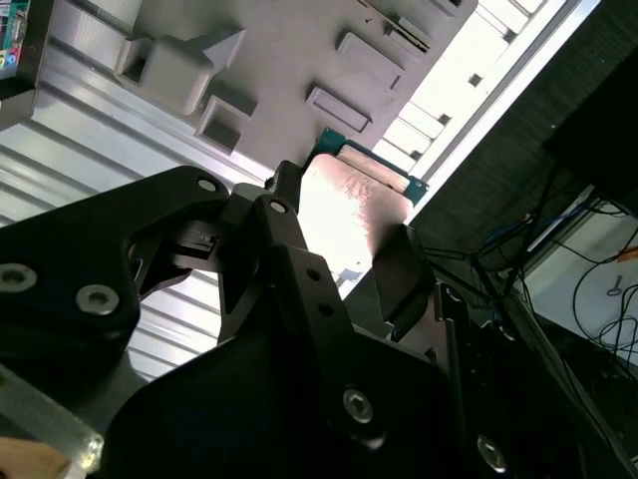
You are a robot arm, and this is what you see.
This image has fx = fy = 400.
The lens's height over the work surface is 344 millimetres.
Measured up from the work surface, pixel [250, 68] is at 0 millimetres.
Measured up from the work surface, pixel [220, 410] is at 307 millimetres.
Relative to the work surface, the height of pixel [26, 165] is 0 millimetres.
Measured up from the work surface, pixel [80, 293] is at 296 millimetres.
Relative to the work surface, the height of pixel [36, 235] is 287 millimetres.
